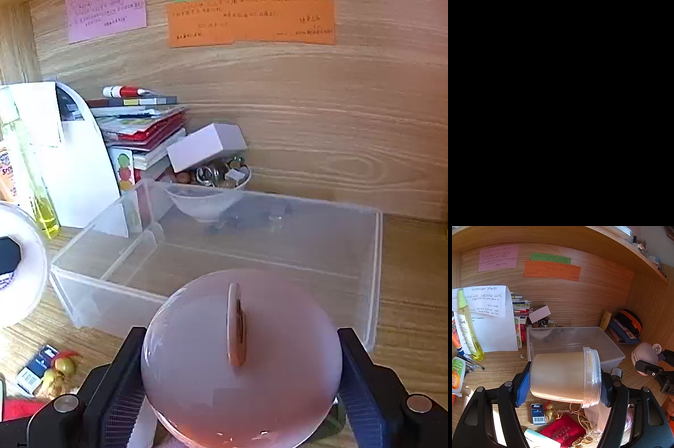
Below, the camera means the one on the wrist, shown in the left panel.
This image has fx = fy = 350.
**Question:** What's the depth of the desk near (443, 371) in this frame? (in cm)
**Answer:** about 22.3 cm

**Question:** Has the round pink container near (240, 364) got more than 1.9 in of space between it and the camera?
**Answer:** yep

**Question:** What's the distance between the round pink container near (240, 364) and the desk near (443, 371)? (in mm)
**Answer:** about 239 mm

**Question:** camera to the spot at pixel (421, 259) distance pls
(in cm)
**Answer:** about 34.0 cm

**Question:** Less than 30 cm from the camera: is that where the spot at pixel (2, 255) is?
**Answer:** yep

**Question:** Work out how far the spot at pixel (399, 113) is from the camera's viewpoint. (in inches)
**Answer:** about 13.9 in

